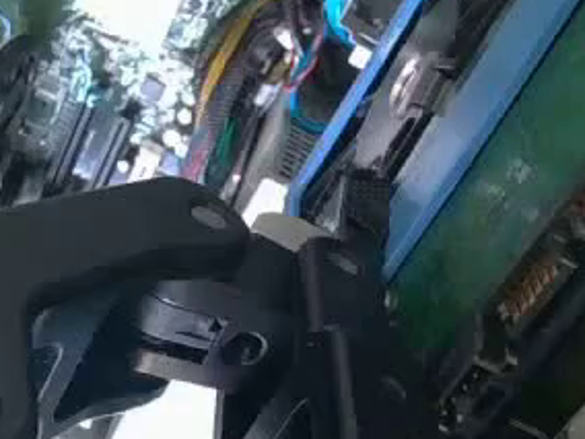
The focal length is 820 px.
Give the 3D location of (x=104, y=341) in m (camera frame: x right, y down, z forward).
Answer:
(-0.023, 0.015, 0.104)

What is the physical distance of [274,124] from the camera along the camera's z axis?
1.184 feet

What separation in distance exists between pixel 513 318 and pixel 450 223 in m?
0.02

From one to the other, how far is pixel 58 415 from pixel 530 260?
0.06 metres

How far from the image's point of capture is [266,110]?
0.43 m

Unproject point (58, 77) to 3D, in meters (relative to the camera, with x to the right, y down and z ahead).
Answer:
(-0.121, -0.073, 0.448)

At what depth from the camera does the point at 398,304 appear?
13.1cm

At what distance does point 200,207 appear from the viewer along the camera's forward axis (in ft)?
0.36

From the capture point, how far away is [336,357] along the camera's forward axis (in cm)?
8.9

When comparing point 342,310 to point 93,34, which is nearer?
point 342,310

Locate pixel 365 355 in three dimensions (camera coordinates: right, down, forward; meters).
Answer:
(0.008, 0.015, 0.091)

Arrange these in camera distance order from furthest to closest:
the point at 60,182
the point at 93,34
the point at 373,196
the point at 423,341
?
the point at 60,182 → the point at 93,34 → the point at 373,196 → the point at 423,341

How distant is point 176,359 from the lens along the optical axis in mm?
110

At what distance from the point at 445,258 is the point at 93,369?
54 mm

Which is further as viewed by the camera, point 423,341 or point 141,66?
point 141,66

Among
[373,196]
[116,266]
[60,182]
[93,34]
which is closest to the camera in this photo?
[116,266]

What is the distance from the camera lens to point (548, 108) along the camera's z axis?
0.11 m

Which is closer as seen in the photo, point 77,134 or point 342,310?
point 342,310

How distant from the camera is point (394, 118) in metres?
0.17

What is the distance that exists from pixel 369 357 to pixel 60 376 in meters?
0.04

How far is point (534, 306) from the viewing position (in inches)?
4.16

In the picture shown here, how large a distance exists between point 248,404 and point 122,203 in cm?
3.4

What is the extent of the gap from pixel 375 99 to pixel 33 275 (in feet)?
0.38
